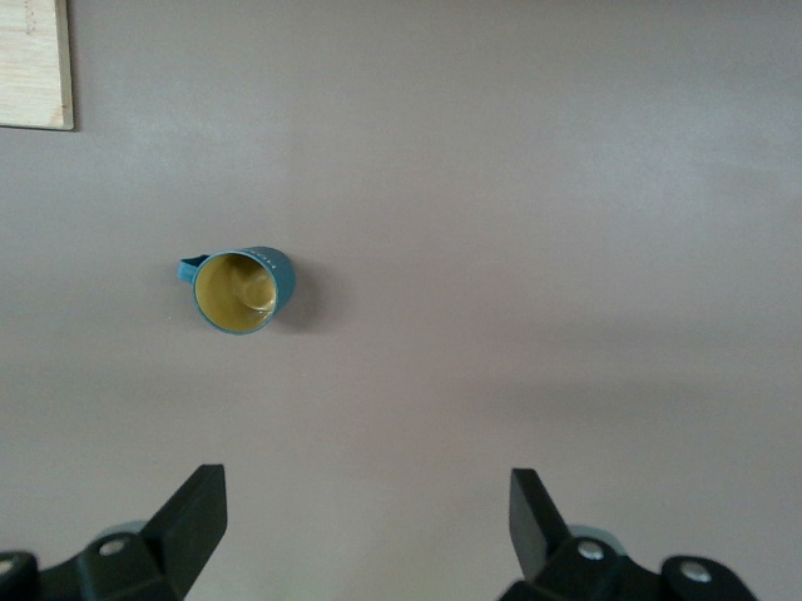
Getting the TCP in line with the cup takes 17.1cm left and 3.2cm up.
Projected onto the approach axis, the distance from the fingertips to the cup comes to 39.7cm.
